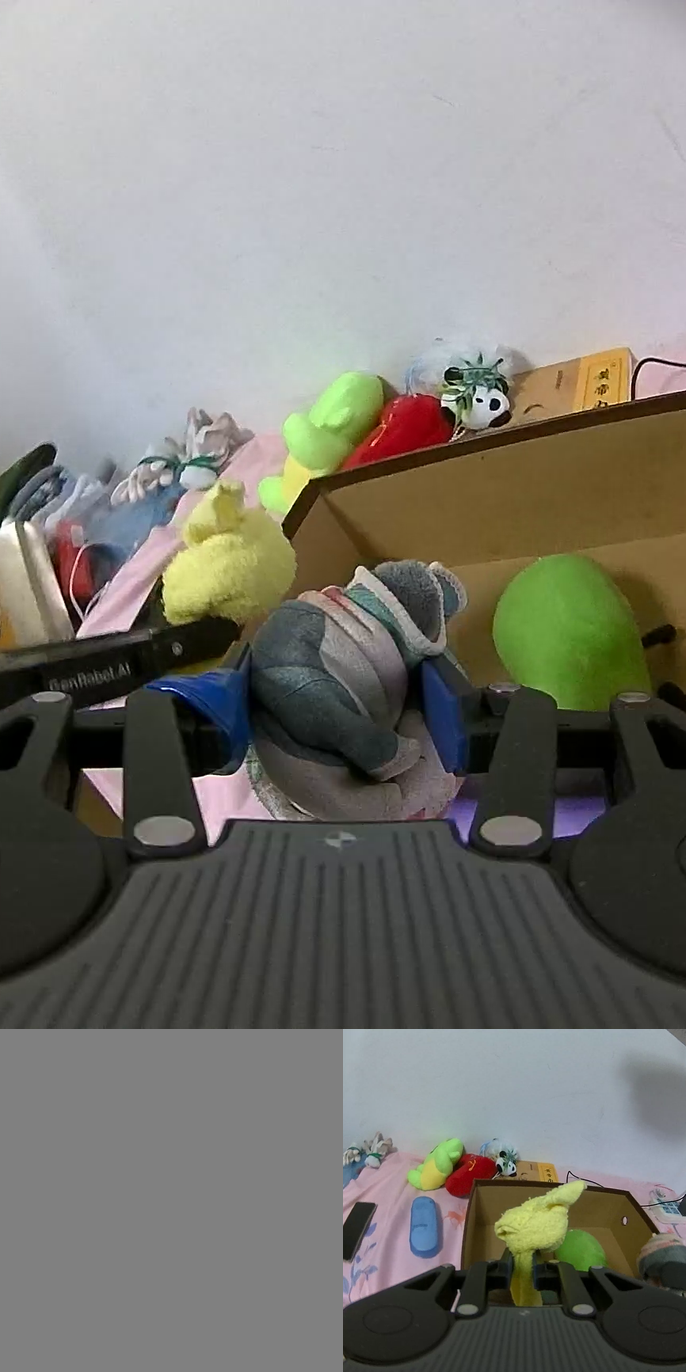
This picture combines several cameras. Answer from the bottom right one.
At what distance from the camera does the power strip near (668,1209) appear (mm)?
Approx. 485 millimeters
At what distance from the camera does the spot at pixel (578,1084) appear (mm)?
Approx. 466 millimeters
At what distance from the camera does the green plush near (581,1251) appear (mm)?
Approx. 291 millimeters
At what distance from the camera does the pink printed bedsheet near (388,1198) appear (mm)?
Approx. 427 millimeters
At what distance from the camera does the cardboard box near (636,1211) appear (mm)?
Approx. 346 millimeters
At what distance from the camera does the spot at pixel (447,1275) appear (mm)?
Approx. 84 millimeters
